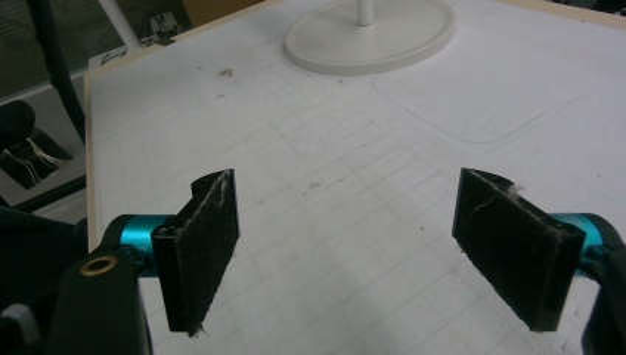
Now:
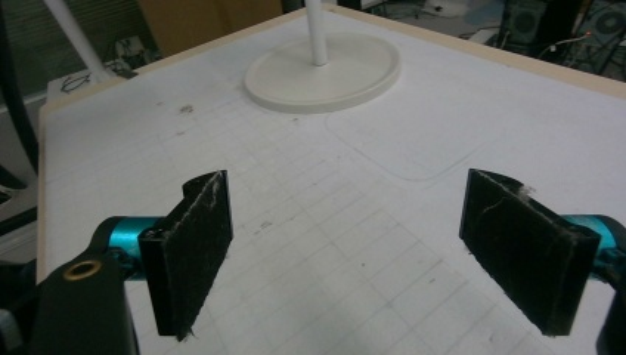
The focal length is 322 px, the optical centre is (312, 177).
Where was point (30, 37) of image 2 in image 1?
[72, 15]
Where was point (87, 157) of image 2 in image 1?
[131, 119]
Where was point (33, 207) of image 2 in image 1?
[80, 176]
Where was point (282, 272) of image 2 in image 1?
[333, 234]
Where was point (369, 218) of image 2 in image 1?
[427, 180]
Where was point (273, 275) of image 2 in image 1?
[324, 236]
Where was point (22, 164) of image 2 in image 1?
[70, 138]
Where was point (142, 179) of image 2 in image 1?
[185, 140]
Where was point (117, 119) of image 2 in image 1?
[157, 83]
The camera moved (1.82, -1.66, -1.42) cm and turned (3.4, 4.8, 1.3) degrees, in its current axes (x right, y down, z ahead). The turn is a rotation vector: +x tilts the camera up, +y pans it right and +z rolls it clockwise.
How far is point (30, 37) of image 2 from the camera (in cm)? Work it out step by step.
Match in image 1: (72, 15)
Lens distortion: small
Corrected for the turn = (72, 15) rotated by (-3.4, -4.8, -1.3) degrees = (31, 34)
Shift in y = 34 - 37 = -3 px, too small to triangulate
Estimated depth ≈ 213.7 cm
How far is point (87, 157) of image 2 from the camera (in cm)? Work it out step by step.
Match in image 1: (131, 119)
Lens distortion: small
Corrected for the turn = (131, 119) rotated by (-3.4, -4.8, -1.3) degrees = (94, 141)
Shift in y = 141 - 157 = -16 px
Pixels from centre = 141 - 177 = -36 px
Depth = (focal length · move down - pixels from centre · move ahead) / shift = (322 · (-1.66) - (-36) · (-1.42)) / (-16) = (-534.52 - 51.12) / (-16) = -585.64 / (-16) = 36.6 cm
